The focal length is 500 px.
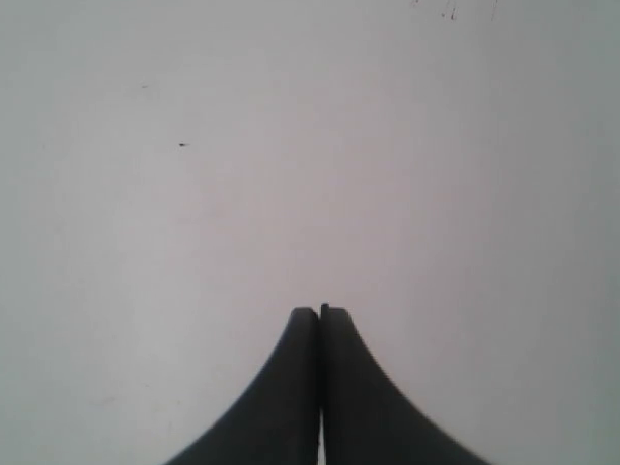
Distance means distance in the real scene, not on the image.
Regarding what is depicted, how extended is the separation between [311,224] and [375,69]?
8.2 cm

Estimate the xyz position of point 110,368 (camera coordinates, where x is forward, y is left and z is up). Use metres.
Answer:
(0.245, 0.096, -0.065)

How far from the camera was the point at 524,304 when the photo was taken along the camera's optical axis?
24.1 cm

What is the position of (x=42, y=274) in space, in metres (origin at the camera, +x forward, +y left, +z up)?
(0.245, 0.130, -0.020)

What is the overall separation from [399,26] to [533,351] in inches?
6.64

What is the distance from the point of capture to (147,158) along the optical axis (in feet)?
0.80

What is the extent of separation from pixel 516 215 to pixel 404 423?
0.631 ft

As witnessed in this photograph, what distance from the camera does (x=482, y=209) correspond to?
241 mm

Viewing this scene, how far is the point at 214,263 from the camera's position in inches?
9.60

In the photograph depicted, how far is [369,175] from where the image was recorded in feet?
0.80

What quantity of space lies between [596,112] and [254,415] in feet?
0.77

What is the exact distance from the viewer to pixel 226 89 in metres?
0.24

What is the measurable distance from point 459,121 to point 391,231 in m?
0.06

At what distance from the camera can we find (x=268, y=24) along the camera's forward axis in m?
0.24

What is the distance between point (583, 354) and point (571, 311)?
0.067ft

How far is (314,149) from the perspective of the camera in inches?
9.56

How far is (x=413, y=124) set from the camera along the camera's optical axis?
0.793 feet

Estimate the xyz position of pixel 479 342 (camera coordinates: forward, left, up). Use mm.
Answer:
(242, -81, -53)
